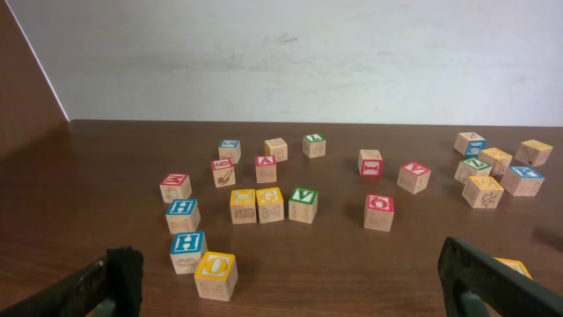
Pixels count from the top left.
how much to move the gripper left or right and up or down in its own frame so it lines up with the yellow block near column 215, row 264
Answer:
6.0 centimeters left and 13.2 centimeters down
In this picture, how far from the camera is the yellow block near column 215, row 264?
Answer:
26.5 centimeters
